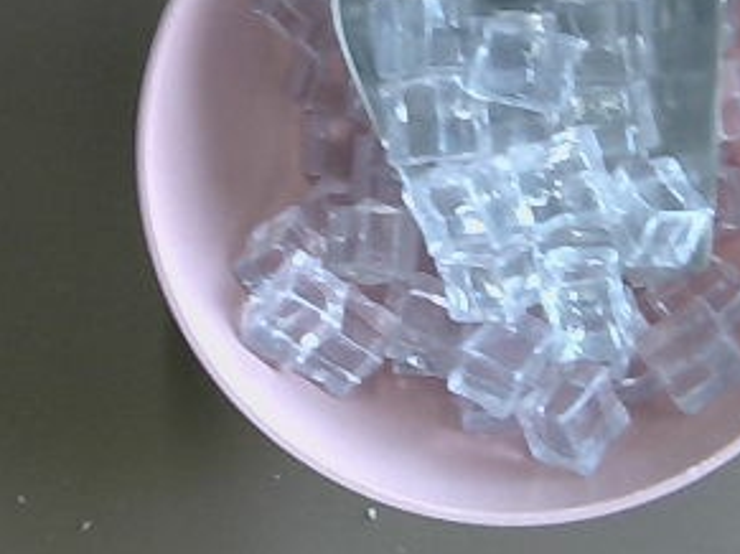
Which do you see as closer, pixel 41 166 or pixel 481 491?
pixel 481 491

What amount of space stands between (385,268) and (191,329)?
0.066m

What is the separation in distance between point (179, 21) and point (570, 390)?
0.483 feet

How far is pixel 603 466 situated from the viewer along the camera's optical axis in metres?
0.336

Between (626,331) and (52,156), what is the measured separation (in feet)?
0.658

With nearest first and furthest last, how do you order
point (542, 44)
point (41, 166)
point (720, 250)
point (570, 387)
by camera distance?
point (542, 44) < point (570, 387) < point (720, 250) < point (41, 166)

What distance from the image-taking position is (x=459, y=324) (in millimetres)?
342

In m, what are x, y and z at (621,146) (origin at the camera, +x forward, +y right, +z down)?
(0.315, 0.068, -0.035)

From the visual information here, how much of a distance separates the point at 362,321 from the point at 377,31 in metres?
0.087

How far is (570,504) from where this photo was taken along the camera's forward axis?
32.3cm

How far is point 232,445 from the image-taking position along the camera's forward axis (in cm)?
41.4

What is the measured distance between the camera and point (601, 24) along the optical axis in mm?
310

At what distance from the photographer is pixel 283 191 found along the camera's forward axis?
15.03 inches

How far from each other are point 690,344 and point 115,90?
0.670 ft

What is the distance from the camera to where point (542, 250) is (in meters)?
0.319

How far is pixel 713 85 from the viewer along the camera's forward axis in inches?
11.95

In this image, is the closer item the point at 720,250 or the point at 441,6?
the point at 441,6

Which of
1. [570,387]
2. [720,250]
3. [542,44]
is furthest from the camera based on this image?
[720,250]

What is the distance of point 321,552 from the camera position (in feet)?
1.378

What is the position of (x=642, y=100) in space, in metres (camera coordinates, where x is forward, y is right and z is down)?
(0.314, 0.073, -0.048)

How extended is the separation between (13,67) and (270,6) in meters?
0.105

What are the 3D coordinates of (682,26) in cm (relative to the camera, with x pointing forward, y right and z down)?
(30.5, 8.2, -6.6)

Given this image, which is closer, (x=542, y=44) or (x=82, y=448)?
(x=542, y=44)
